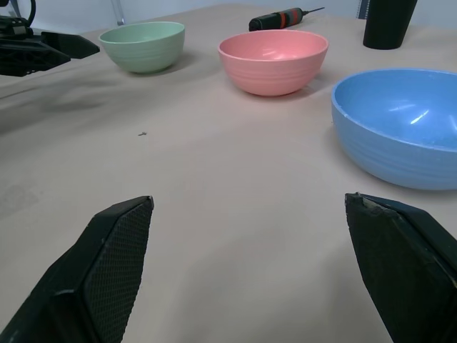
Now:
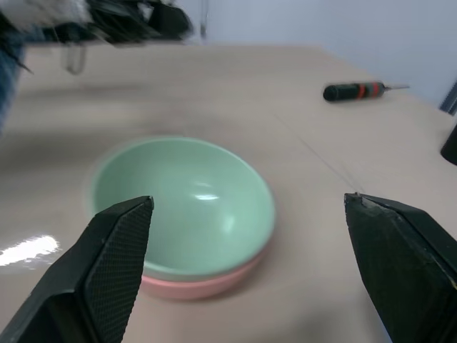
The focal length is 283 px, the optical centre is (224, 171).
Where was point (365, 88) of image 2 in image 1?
[286, 14]
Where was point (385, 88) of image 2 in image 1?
[303, 12]
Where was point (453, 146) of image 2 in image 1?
[372, 33]
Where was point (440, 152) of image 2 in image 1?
[363, 43]
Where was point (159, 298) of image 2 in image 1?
hidden
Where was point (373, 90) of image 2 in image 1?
[293, 15]
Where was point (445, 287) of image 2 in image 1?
on the gripper
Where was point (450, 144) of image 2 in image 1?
[368, 33]
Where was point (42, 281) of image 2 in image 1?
on the gripper
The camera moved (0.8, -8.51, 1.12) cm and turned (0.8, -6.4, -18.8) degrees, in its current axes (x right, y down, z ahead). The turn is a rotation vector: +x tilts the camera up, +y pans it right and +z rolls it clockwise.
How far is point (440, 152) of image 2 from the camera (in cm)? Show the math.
In image 1: (363, 43)
Lens distortion: small
With the camera's turn undone = (363, 43) rotated by (-0.8, 6.4, 18.8) degrees = (440, 99)
Parallax in y = 99 - 152 = -53 px
Pixels from centre = 99 - 171 = -72 px
Depth = (focal length * move down - pixels from centre * move ahead) / parallax = (283 * (-8.51) - (-72) * 1.12) / (-53) = (-2408.33 - (-80.64)) / (-53) = -2327.69 / (-53) = 43.9 cm
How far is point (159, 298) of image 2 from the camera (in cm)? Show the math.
In image 1: hidden, so can't triangulate
Depth: about 20.8 cm
